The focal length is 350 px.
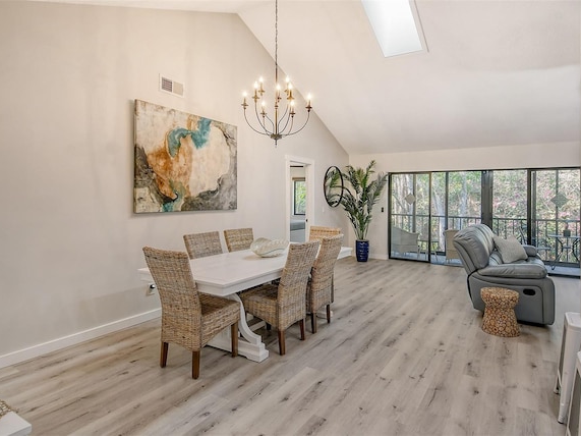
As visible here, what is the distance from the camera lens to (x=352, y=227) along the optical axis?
25.9ft

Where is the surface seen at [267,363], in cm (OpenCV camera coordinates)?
(-18, 114, 277)

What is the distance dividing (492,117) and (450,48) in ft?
5.69

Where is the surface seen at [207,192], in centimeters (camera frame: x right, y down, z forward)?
(-102, -32, 436)

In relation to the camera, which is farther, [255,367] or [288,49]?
[288,49]

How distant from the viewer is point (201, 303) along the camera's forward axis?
115 inches

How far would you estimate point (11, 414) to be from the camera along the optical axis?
4.65ft

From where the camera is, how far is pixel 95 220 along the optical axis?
10.9 feet

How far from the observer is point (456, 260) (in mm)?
6701

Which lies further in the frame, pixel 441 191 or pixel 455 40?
pixel 441 191

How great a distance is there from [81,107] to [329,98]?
404cm

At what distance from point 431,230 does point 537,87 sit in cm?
313

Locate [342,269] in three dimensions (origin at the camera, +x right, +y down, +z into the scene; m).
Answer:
(0.96, 0.94, 6.43)

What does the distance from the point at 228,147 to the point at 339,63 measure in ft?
7.11

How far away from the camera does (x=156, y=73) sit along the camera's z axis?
12.4 ft

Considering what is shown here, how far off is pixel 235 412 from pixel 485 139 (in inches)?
242

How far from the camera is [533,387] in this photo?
2.35 meters

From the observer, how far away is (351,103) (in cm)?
610

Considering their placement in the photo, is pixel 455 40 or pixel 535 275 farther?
pixel 455 40

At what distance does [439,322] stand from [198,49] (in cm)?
412

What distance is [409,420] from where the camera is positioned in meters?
2.03

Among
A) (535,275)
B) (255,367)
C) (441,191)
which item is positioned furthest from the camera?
(441,191)

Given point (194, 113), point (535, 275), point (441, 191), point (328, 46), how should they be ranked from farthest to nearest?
point (441, 191), point (328, 46), point (194, 113), point (535, 275)
